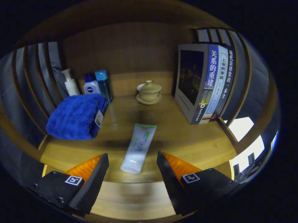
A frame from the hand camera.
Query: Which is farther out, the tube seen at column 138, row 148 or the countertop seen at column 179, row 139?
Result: The countertop is further away.
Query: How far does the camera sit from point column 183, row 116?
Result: I'd estimate 31.5 cm.
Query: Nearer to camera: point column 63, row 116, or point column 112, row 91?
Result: I'd say point column 63, row 116.
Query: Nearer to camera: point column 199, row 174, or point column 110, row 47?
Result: It looks like point column 199, row 174 is nearer.
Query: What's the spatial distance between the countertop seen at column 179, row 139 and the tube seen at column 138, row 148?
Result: roughly 10.5 cm
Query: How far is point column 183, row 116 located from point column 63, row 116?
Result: About 36.2 cm.
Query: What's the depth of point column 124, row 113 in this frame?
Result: Maybe 32.2 cm.
